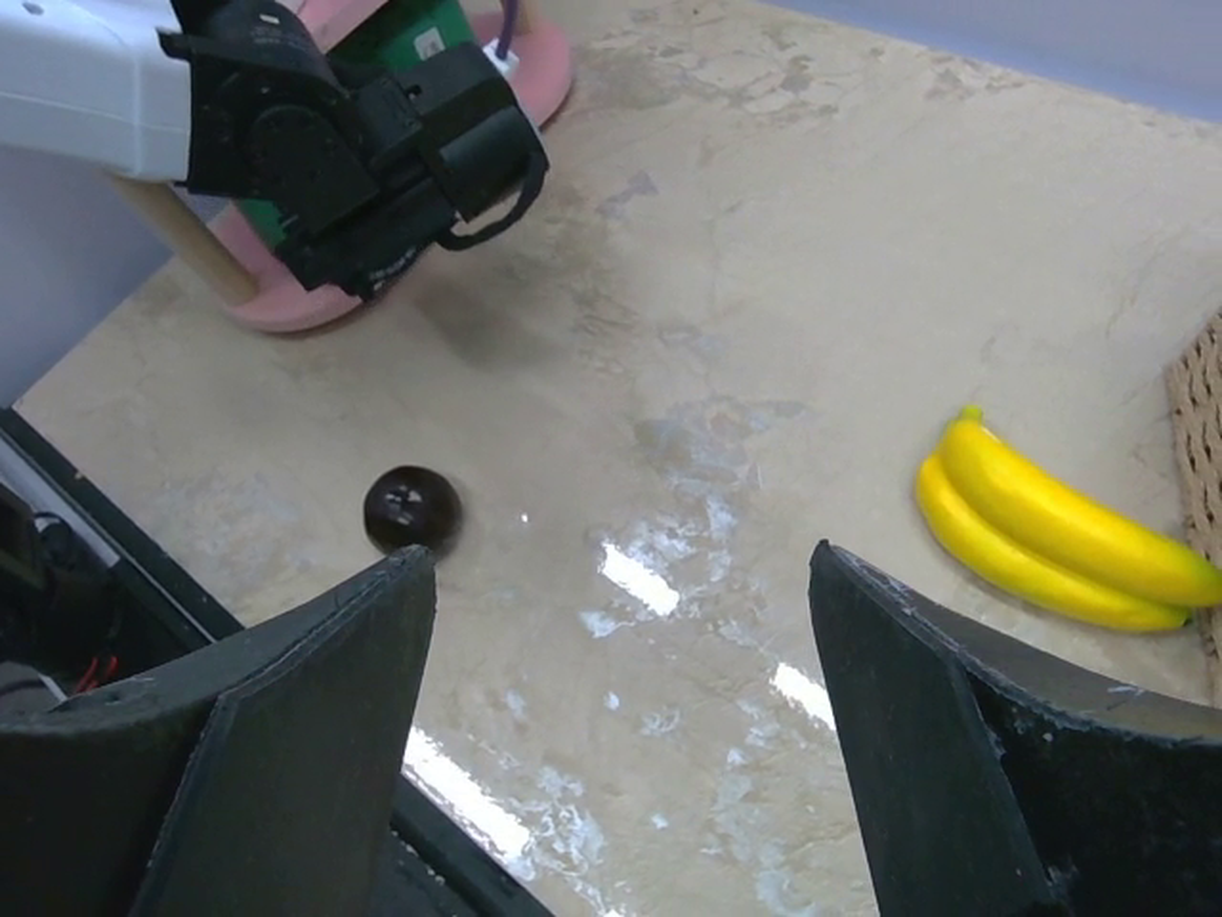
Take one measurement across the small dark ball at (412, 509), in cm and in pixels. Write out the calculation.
True span ≈ 6.0 cm
Opposite edges: (363, 506), (460, 513)
Span in pixels = sqrt((460 - 363)^2 + (513 - 506)^2) = 97 px
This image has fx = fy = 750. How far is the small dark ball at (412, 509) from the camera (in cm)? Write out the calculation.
Distance from the camera = focal length * true span / span in pixels = 750 * 6.0 / 97 = 46.4 cm
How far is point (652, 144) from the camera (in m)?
0.643
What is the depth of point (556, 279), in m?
0.594
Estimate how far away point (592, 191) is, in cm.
63.0
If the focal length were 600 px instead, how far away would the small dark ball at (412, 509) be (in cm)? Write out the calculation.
Distance from the camera = focal length * true span / span in pixels = 600 * 6.0 / 97 = 37.1 cm
